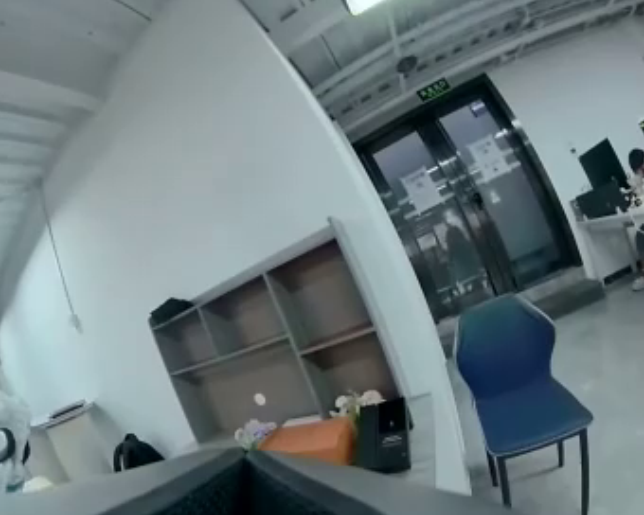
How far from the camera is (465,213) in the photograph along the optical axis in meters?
3.29

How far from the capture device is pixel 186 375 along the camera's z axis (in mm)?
1074

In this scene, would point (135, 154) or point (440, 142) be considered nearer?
point (135, 154)

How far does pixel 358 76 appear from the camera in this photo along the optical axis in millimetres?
2407

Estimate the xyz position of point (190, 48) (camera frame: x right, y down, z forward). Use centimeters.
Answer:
(-53.8, -100.1, 110.2)

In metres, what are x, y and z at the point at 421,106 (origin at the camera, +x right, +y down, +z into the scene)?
(1.250, -1.816, 3.397)

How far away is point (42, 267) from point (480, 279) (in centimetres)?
434.6

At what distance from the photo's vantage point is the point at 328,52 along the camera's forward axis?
2.17 metres

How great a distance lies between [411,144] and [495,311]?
9.054ft

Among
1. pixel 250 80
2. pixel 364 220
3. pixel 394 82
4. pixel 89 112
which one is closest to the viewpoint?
pixel 364 220

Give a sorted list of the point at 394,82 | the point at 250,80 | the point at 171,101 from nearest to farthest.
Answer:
the point at 250,80
the point at 171,101
the point at 394,82

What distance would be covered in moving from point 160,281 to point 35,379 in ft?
8.36

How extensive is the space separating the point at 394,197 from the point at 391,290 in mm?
2839

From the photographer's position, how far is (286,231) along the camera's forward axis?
0.98m

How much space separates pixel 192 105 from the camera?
1.09 m

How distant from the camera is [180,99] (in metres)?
1.11

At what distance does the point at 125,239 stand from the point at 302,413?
119.4cm

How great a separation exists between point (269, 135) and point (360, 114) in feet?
8.33

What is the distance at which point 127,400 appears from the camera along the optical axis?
126.5cm

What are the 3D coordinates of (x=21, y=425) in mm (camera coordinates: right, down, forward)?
(-219, 121, 111)

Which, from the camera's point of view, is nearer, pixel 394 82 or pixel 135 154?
pixel 135 154

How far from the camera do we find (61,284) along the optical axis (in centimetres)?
148.7
